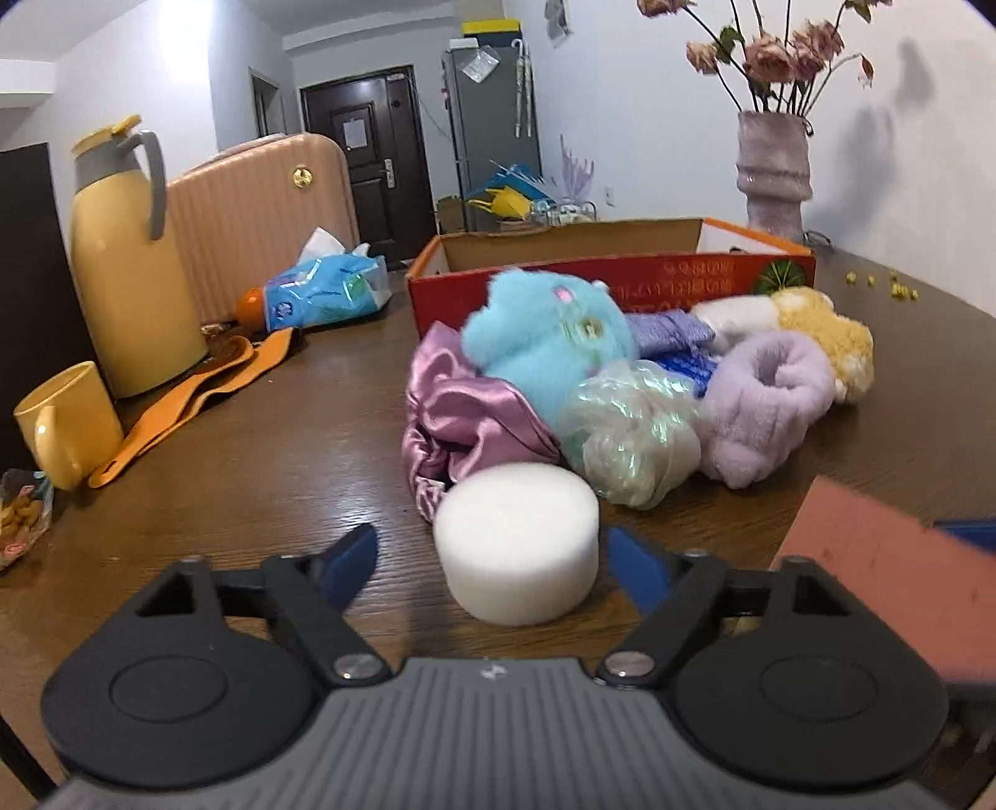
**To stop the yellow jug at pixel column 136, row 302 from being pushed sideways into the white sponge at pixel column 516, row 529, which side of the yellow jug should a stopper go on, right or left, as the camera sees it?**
right

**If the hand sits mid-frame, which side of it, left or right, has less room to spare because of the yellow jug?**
left

